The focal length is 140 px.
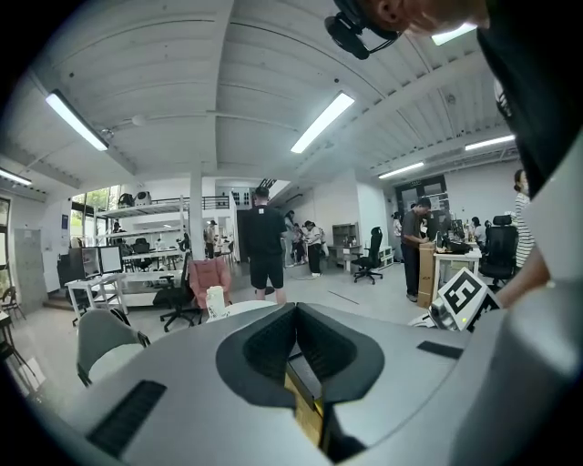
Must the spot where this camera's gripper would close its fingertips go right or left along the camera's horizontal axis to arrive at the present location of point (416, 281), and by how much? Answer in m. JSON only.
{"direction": "right", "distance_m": 1.879}

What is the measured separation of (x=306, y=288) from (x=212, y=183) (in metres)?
7.472

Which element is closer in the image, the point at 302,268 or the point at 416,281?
the point at 416,281

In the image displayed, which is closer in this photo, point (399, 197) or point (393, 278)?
point (393, 278)

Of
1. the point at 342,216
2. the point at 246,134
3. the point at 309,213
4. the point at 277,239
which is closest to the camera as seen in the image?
the point at 277,239

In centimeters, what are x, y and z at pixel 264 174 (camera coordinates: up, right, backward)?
(145.4, -71.1, -313.5)

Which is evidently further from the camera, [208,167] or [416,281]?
[208,167]

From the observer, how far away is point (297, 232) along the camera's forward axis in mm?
3925

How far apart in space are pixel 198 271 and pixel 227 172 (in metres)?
2.155

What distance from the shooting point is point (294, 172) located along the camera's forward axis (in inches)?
135.71

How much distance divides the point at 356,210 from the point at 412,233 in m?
1.916

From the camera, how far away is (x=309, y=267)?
374.8 centimetres

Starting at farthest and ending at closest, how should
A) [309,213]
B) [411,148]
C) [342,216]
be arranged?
1. [309,213]
2. [342,216]
3. [411,148]

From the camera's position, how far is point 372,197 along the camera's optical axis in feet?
11.875

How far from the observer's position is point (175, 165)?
7.307 ft

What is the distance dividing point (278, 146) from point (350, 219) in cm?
258.0

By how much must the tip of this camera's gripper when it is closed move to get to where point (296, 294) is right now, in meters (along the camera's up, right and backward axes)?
(-1.121, 0.039, -2.454)

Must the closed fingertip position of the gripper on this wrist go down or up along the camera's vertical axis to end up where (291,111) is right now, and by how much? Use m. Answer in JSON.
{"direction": "up", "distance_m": 1.788}

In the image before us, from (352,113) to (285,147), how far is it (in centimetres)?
137.1

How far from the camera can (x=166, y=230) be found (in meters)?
1.925

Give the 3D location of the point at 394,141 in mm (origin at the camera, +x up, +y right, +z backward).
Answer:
(1911, 2065, -2138)

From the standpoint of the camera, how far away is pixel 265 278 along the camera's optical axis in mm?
1579

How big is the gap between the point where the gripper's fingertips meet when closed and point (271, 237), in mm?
1399

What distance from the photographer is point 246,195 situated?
6.586 meters

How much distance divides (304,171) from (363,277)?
294.1 cm

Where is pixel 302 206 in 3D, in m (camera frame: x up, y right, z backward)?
(1.086, 0.337, -5.216)

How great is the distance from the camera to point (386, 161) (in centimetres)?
299.8
